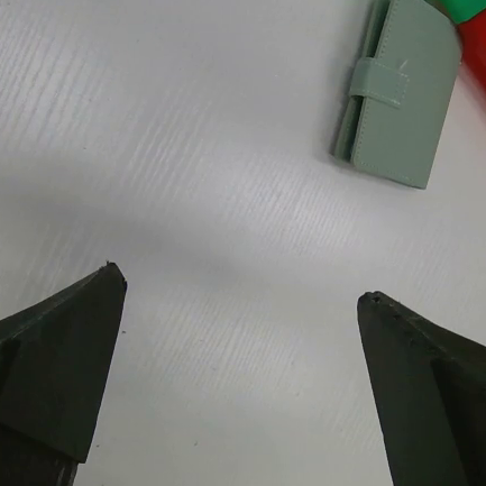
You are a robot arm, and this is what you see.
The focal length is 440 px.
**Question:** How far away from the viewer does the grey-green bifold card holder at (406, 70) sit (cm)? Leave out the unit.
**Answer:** 26.4

